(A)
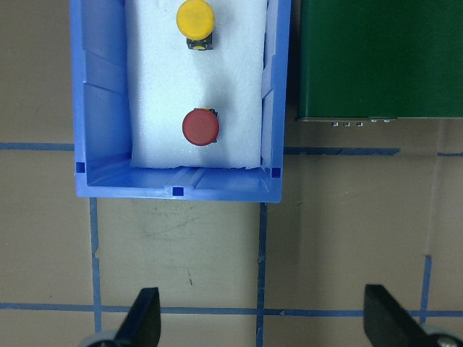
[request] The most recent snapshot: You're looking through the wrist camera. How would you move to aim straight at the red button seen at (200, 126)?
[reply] 0.047 meters to the left and 0.085 meters up, then it's aligned.
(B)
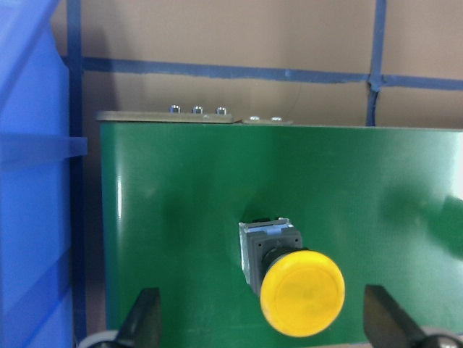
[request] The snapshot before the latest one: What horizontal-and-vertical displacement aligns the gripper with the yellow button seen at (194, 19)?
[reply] Adjust 0.052 meters to the left and 0.191 meters up.
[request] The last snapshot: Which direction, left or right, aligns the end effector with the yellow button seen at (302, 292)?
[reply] Right!
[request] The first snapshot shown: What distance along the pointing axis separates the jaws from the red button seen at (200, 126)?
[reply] It's 0.194 meters.
